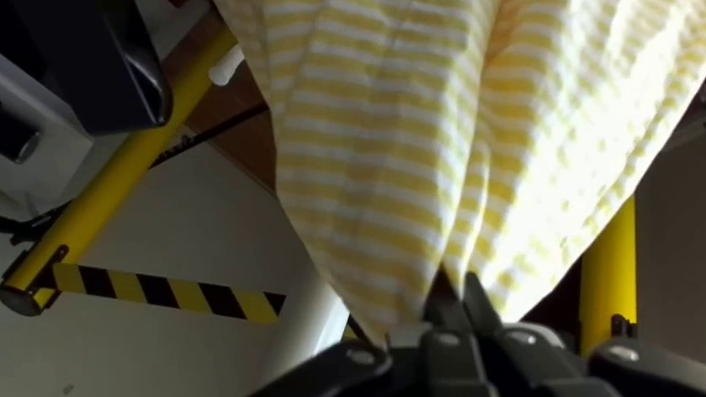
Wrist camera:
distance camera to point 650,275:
1.332 meters
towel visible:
yes
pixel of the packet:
no packet in view
